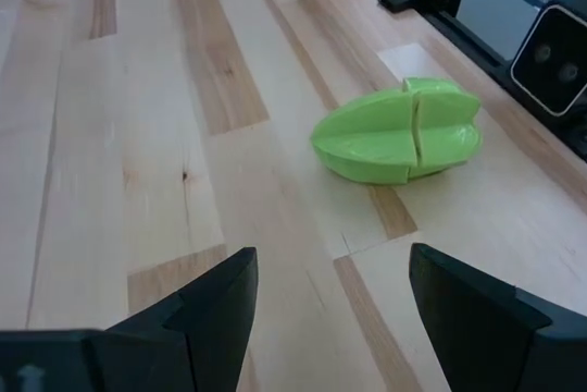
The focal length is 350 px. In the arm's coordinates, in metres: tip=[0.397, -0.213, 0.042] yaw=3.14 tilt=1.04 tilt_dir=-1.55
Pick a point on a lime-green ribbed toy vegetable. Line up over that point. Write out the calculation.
Lime-green ribbed toy vegetable: pixel (400, 134)
Where the gripper would land: (329, 320)
Gap right in the picture ≈ 0.036 m
Gap up in the picture ≈ 0.070 m
Picture right, in the arm's axes = (cos(yaw), sin(yaw)) = (cos(3.14), sin(3.14)) = (-1.000, 0.002)
Picture up, in the arm's axes = (-sin(yaw), cos(yaw)) = (-0.002, -1.000)
Move = gap right * picture right + gap up * picture up = 0.036 * (-1.000, 0.002) + 0.070 * (-0.002, -1.000) = (-0.036, -0.070) m
Goal = tip + move = (0.397, -0.213) + (-0.036, -0.070) = (0.361, -0.283) m
Length of the move = sqrt((-0.036)^2 + (-0.070)^2) = 0.079 m
Lined up to begin with (within 0.02 m)? 0.079 >= 0.02, so no
